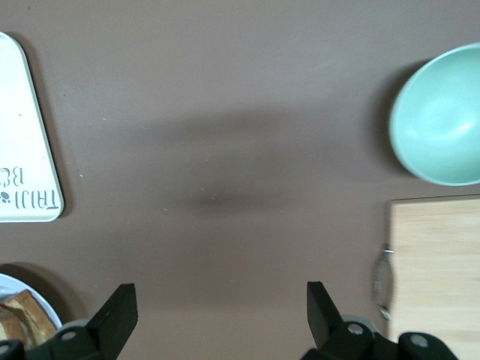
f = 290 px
- How far do the arm's fingertips sit from the cutting board seen at (436, 232) in cm? Roughly is fine. Digits only.
= 31
